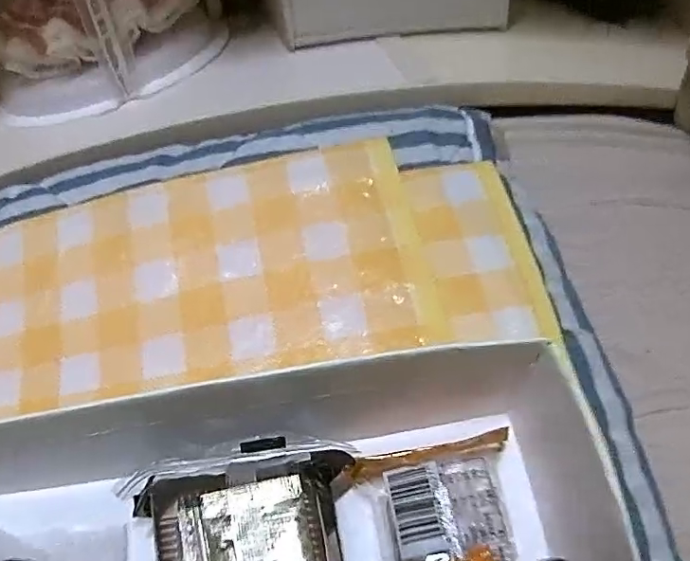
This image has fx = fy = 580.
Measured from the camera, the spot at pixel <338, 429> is 0.195 meters away.
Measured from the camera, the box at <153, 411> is 0.174 meters away.
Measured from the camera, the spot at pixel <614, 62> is 0.381 meters away.
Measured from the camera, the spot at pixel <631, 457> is 0.212 meters away.
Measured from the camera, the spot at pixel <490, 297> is 0.241 meters away.
